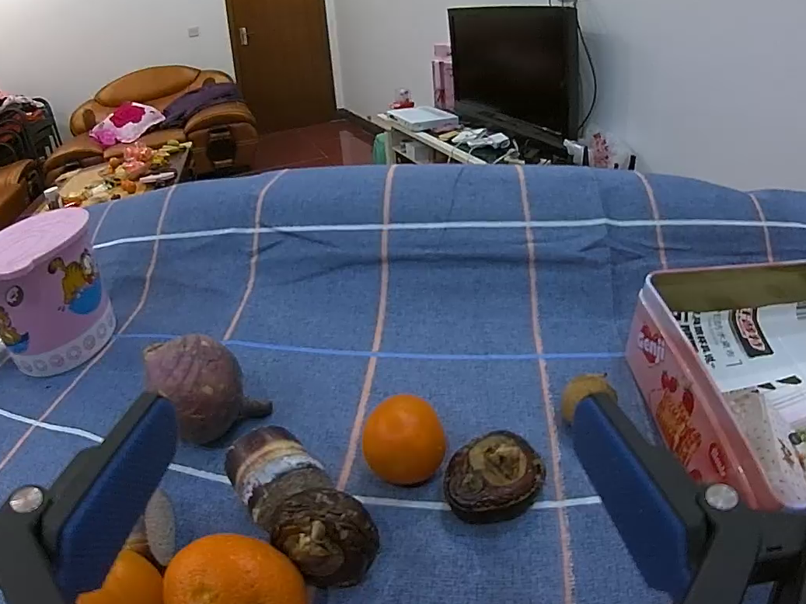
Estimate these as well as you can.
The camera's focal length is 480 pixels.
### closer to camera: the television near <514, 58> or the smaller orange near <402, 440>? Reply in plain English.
In the comparison between the television near <514, 58> and the smaller orange near <402, 440>, the closer to the camera is the smaller orange.

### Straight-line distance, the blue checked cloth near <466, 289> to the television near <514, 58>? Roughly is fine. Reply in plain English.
The blue checked cloth near <466, 289> and the television near <514, 58> are 1579 mm apart.

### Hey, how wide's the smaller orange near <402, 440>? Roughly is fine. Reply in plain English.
A grasp on the smaller orange near <402, 440> requires a jaw opening of about 33 mm.

